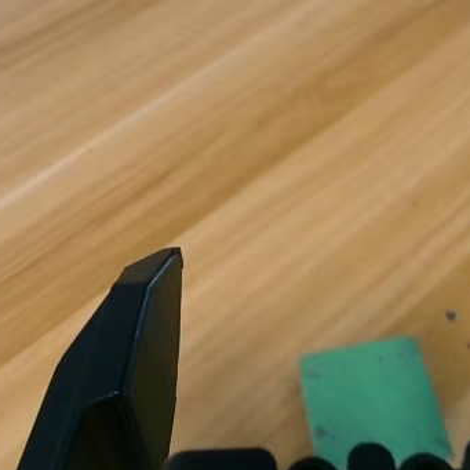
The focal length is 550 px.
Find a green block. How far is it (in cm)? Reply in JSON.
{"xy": [367, 400], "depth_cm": 16.6}
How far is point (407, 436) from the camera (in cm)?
15.8
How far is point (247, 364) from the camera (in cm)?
21.8
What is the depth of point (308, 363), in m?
0.175
